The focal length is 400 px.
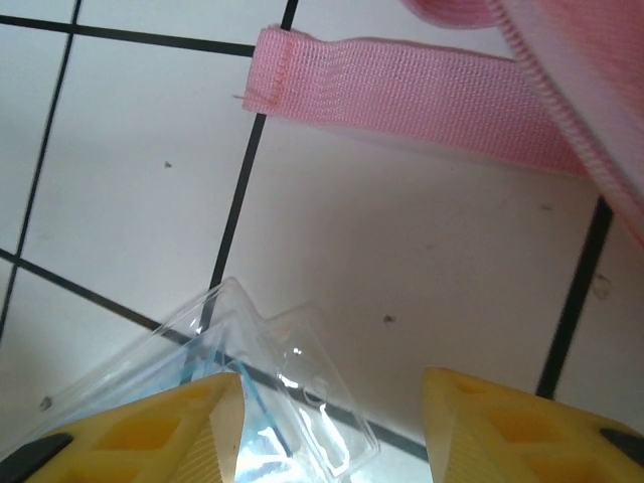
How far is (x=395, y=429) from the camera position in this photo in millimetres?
108

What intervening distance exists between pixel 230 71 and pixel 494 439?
0.128 meters

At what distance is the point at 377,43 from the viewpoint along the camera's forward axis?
0.366 feet

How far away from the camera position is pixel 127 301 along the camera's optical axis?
145mm

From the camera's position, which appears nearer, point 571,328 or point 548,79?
point 548,79

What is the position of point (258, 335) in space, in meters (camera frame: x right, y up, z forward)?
(-0.020, -0.028, 0.125)

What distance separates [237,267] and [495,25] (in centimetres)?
9.9

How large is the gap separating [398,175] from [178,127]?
81 mm

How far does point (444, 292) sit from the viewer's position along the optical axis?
0.105 metres

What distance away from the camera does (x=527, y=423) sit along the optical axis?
2.76 inches

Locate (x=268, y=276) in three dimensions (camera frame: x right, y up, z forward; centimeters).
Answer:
(-1.7, -1.0, 12.4)

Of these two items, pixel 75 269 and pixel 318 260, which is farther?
pixel 75 269

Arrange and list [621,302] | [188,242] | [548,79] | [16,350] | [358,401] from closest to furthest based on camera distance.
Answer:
[548,79] → [621,302] → [358,401] → [188,242] → [16,350]

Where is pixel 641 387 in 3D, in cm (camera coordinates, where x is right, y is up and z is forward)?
(7.2, -3.2, 8.9)

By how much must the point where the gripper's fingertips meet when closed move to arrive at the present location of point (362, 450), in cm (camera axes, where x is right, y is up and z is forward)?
(1.0, -2.3, 1.8)

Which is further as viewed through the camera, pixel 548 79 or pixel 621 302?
pixel 621 302

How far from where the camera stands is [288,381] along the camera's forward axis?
12.1 cm

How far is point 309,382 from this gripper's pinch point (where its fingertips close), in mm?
26

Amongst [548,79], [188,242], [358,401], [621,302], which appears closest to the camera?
[548,79]

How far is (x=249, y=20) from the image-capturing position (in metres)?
0.131

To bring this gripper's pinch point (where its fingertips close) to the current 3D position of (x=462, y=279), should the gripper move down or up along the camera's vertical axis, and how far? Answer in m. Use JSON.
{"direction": "up", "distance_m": 0.026}

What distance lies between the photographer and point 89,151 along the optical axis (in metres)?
0.156

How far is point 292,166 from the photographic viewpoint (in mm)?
123

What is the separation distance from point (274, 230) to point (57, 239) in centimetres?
9.9

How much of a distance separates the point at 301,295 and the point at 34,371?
125 millimetres

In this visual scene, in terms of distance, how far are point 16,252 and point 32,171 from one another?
3.5cm

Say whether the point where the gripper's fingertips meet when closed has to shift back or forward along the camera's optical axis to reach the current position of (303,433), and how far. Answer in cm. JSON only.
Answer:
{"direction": "forward", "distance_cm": 2.5}
